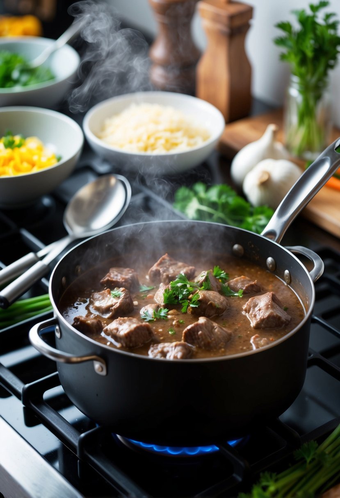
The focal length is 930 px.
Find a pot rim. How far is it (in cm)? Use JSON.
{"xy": [196, 359], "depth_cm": 79.7}
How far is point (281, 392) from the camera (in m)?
0.835
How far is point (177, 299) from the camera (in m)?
0.926
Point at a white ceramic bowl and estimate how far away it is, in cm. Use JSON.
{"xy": [150, 159], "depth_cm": 122.5}
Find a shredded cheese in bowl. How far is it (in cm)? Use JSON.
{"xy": [153, 130], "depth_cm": 126.8}
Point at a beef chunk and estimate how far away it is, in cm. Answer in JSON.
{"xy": [206, 334], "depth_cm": 86.8}
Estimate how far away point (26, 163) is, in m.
1.205
